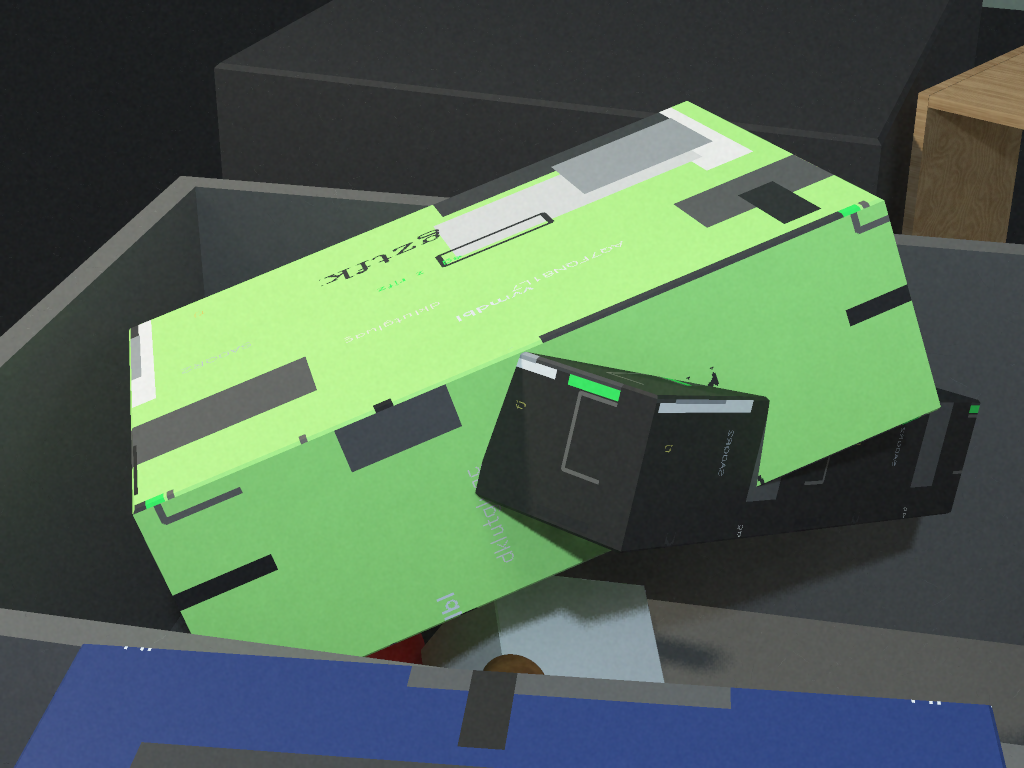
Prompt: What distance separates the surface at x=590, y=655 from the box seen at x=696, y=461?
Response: I'd say 6.0 inches.

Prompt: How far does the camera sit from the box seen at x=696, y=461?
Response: 16.3 inches.

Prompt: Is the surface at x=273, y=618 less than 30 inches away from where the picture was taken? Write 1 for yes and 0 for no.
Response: 1

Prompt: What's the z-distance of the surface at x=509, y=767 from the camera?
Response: It's about 10.7 inches away.

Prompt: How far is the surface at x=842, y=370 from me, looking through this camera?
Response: Roughly 17.2 inches.

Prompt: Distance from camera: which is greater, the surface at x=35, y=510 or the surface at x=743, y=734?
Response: The surface at x=35, y=510 is farther.

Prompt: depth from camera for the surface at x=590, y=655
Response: Approximately 21.6 inches.

